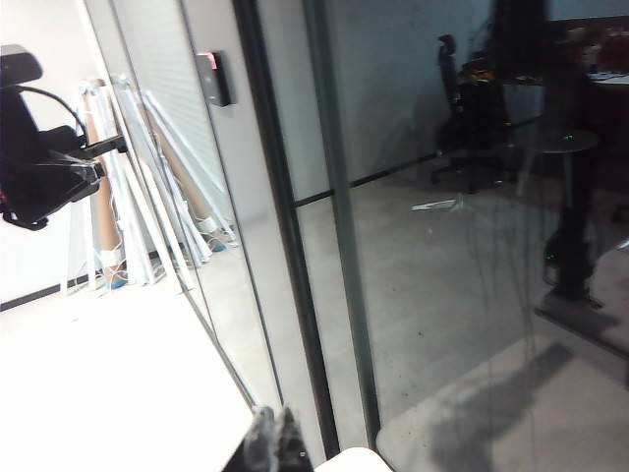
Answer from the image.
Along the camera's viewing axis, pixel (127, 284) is 2.796 m out.
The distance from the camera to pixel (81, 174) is 0.346 m.
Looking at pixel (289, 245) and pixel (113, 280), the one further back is pixel (113, 280).
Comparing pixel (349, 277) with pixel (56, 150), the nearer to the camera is pixel (56, 150).
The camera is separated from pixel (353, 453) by 0.792 m.
